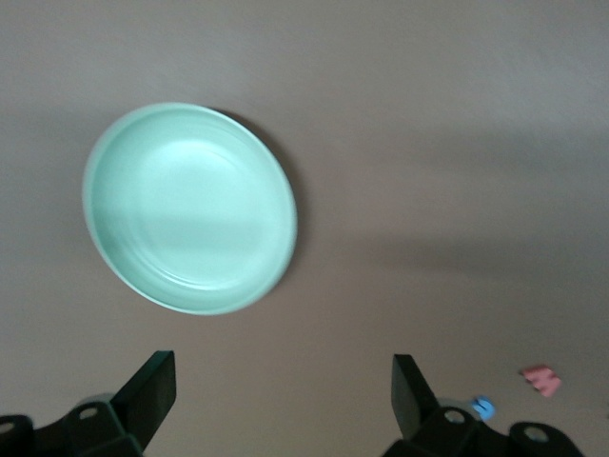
| the green plate measured width | 20.4 centimeters |
| depth reading for the green plate | 35.7 centimeters |
